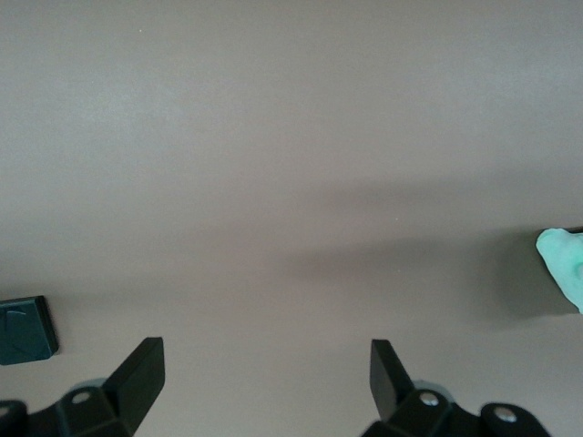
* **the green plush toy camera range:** 418 millimeters
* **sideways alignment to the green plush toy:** right by 332 millimeters
